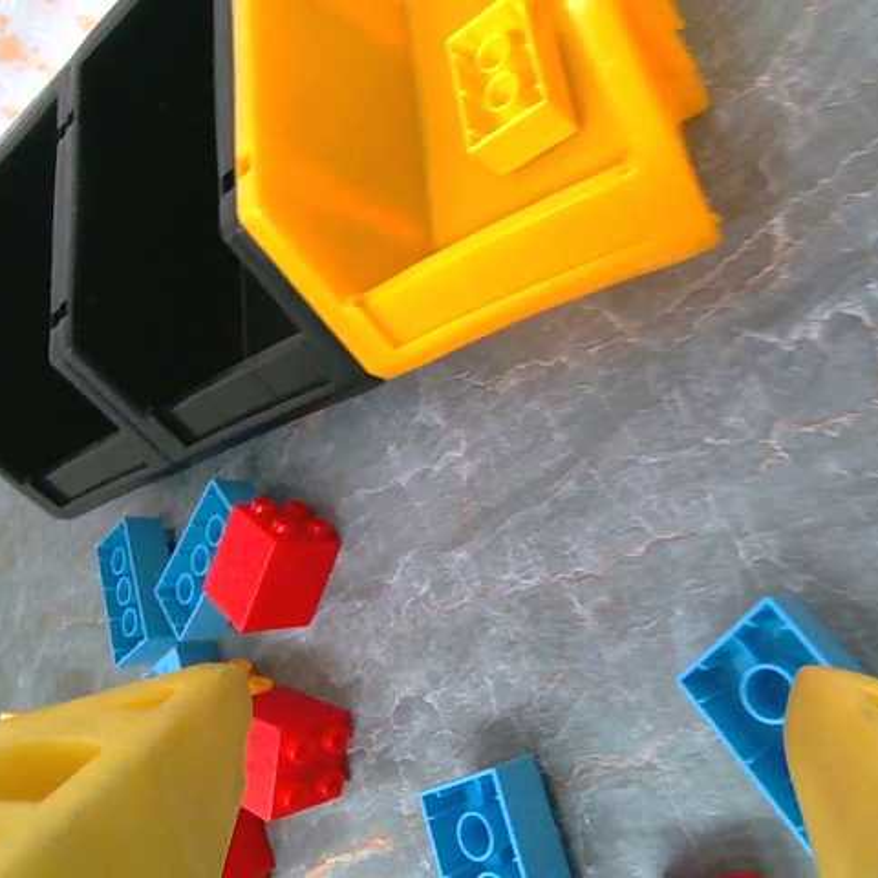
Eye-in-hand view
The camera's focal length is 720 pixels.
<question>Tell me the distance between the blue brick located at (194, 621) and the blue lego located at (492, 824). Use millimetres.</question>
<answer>163mm.</answer>
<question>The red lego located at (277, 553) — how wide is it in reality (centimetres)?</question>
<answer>4.3cm.</answer>
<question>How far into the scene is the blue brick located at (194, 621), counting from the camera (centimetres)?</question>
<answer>29.7cm.</answer>
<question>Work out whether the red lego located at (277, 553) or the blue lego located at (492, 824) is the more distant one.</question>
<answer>The red lego.</answer>
